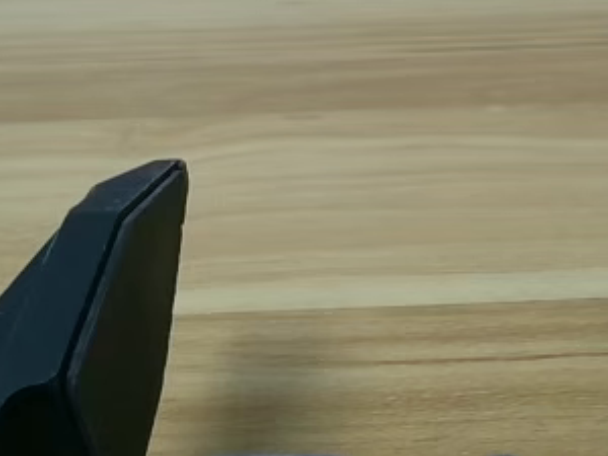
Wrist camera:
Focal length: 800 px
The range from the camera to point x=536, y=3 is 28.6 centimeters.
The range from the camera to point x=592, y=412 is 14.0 centimeters.
The range from the camera to point x=157, y=153 is 21.2 centimeters.
The range from the camera to point x=230, y=102 is 23.4 centimeters.
The range from the camera to point x=167, y=199 is 11.2 centimeters.
The range from the camera to point x=276, y=49 is 26.1 centimeters.
The range from the camera to point x=185, y=309 is 16.5 centimeters.
